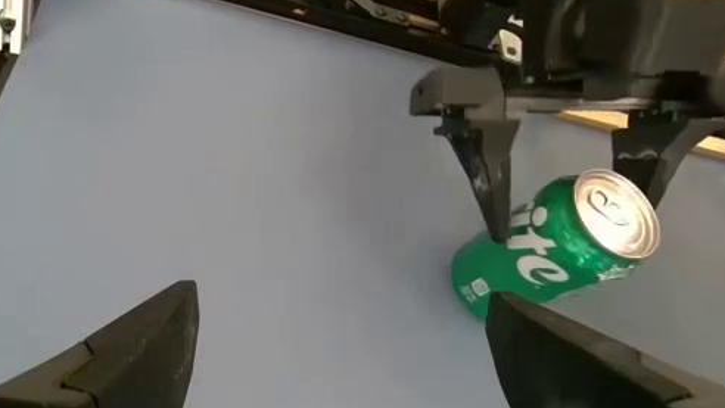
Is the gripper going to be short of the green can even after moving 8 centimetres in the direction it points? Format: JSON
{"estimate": true}

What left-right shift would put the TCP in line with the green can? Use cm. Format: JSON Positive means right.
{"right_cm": 13.7}

